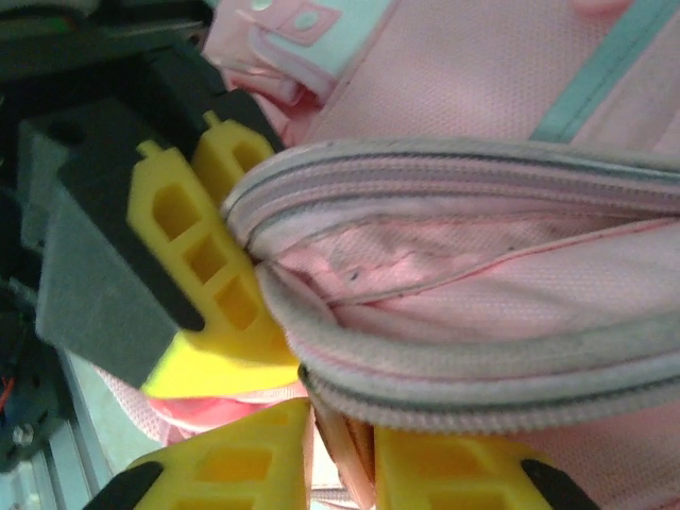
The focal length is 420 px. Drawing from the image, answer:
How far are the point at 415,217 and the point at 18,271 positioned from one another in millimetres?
100

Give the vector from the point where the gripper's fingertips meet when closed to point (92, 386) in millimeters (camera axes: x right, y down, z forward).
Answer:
(-179, 58, 201)

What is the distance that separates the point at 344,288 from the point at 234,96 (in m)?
0.063

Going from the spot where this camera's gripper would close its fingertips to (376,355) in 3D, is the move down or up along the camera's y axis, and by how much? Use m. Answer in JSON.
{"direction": "up", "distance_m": 0.020}

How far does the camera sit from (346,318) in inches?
3.03

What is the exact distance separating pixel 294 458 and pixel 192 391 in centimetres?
3.9

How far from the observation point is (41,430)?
29.7 centimetres

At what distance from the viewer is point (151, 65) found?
95mm

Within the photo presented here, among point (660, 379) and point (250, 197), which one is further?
point (250, 197)

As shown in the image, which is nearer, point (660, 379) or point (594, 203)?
point (660, 379)

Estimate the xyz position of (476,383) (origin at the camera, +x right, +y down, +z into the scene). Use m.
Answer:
(0.020, 0.019, 0.062)

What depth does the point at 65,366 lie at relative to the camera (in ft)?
1.044

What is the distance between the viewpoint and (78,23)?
0.098 m

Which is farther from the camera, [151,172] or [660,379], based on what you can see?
[151,172]

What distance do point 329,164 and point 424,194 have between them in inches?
0.74

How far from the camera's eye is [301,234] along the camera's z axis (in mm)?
81

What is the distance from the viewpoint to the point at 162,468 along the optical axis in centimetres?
6.2

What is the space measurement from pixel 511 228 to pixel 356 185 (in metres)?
0.033

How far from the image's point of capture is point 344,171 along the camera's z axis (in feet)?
0.252

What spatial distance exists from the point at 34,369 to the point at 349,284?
1.165 feet

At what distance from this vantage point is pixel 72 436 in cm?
28.7

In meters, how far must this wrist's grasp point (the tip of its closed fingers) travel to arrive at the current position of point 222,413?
0.043

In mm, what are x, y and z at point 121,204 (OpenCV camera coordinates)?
(-40, -9, 75)

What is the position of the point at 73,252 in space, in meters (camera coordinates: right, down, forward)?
(-0.050, 0.000, 0.076)

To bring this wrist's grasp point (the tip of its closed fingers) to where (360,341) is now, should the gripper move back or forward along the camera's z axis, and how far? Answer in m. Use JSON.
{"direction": "back", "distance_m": 0.027}
